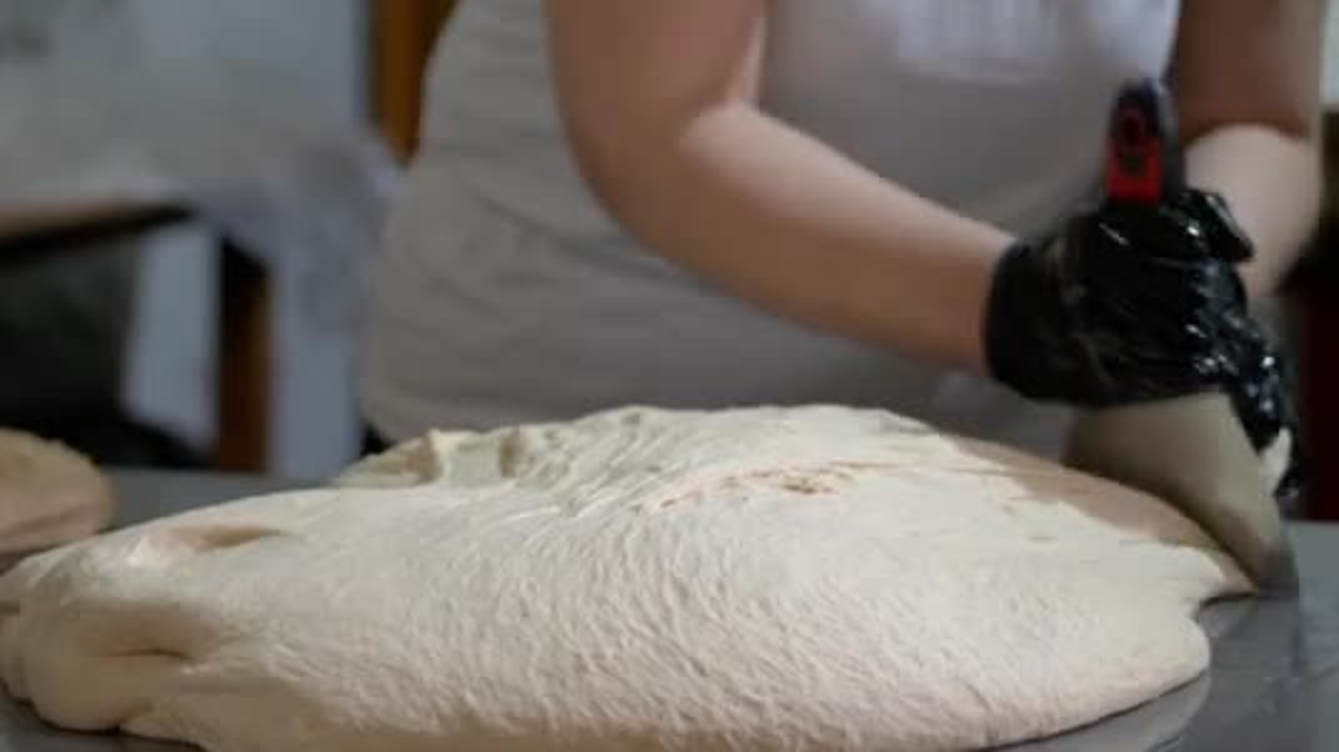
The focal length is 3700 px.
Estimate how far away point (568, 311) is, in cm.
199.2
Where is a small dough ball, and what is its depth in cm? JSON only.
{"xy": [1, 485], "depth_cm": 181.8}
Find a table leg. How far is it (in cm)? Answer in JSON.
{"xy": [243, 363], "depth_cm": 362.1}
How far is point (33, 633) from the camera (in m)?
1.558
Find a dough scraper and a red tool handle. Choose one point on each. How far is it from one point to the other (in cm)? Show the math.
Dough scraper: pixel (1180, 425), depth ≈ 169.9 cm
Red tool handle: pixel (1142, 146), depth ≈ 167.2 cm
Gap across the image ≈ 12.9 cm
Depth gap = 169.9 − 167.2 = 2.7 cm
Straight-line distance = √(gap across the image² + depth gap²) = √(12.9² + 2.7²) = 13.2 cm
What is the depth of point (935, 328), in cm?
176.0
